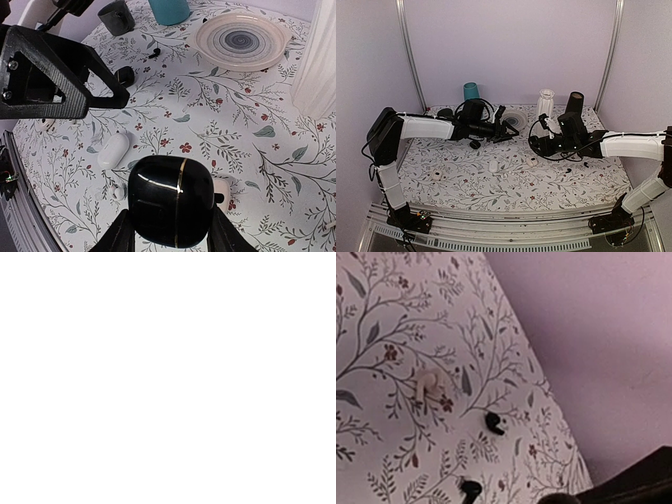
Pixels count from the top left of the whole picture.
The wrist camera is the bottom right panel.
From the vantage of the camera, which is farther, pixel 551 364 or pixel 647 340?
pixel 551 364

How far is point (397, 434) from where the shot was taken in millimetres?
329

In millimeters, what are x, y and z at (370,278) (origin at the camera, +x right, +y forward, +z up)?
(-116, 371, 92)

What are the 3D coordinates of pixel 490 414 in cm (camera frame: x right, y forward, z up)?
(-1.4, 45.3, -3.8)

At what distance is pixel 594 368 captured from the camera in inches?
26.09

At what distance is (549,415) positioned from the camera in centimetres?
60.0

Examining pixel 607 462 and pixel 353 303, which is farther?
pixel 607 462

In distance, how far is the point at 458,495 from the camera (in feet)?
1.205

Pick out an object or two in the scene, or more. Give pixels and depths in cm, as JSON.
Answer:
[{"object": "white earbud", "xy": [428, 383], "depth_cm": 38.0}]

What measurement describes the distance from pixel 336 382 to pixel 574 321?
0.432 meters

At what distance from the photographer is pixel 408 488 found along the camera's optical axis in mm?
318

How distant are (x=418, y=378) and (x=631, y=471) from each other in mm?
233

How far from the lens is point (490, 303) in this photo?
569 millimetres

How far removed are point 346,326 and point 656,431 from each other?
50.9cm

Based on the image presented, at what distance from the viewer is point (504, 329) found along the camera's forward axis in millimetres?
576

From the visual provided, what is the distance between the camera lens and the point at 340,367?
30.2 centimetres

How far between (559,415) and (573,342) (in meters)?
0.114

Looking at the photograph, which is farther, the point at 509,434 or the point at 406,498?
the point at 509,434
